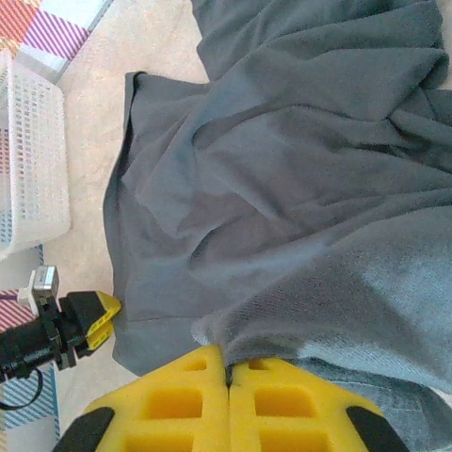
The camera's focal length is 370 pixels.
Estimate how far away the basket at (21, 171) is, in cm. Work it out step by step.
Real size ≈ 30.8 cm
Edges: (15, 62), (24, 249)
Size in pixels = √((24 - 15)² + (249 - 62)²) = 187 px
Depth = focal length × real size / size in pixels = 370 × 30.8 / 187 = 60.9 cm
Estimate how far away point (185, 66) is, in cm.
43.7
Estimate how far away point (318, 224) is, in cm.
27.5
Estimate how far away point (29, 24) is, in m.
0.605
